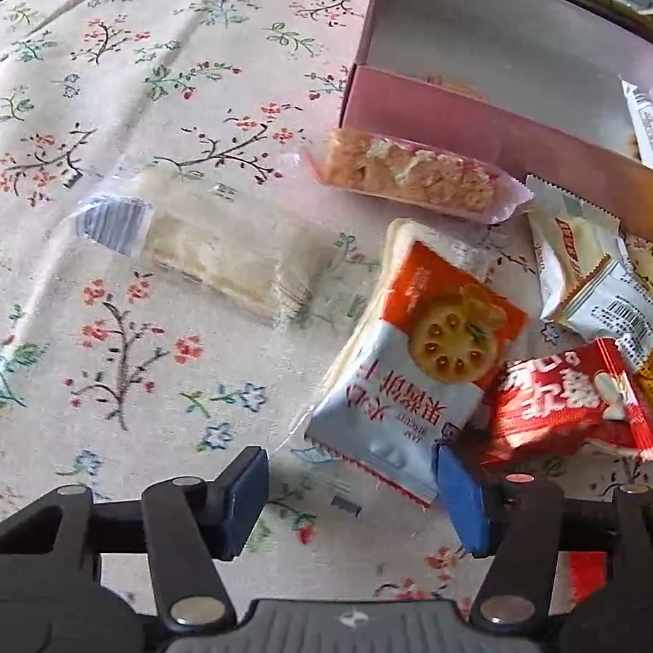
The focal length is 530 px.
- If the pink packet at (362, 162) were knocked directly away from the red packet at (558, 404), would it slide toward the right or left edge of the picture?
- Left
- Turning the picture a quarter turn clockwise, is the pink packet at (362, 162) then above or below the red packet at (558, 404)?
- Above
